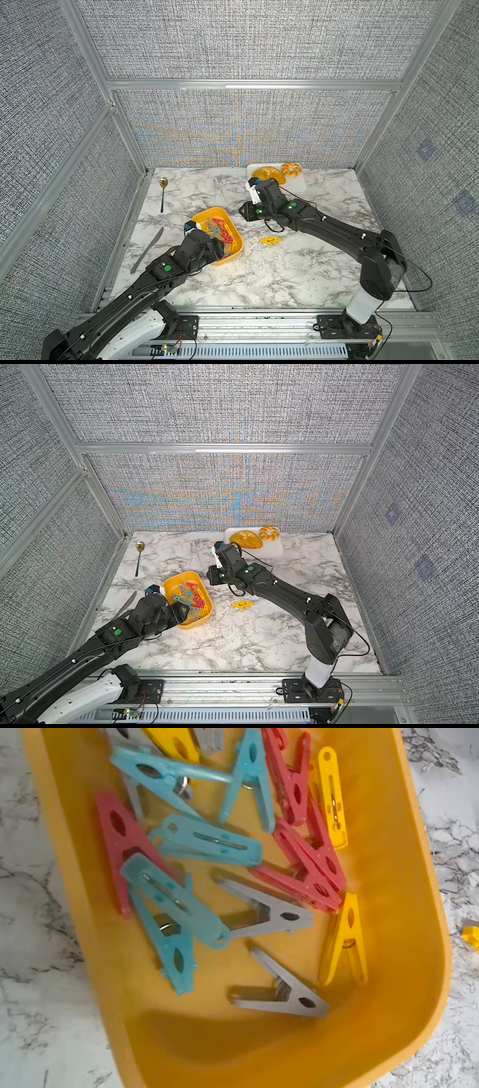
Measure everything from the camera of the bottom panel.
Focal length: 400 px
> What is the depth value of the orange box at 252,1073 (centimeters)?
20.7 cm from the camera.
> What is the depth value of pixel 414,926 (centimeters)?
21.0 cm from the camera.
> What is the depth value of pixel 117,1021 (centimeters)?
14.8 cm from the camera.
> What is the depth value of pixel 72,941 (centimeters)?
20.8 cm from the camera.
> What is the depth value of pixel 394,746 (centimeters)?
19.8 cm from the camera.
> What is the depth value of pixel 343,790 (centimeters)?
24.0 cm from the camera.
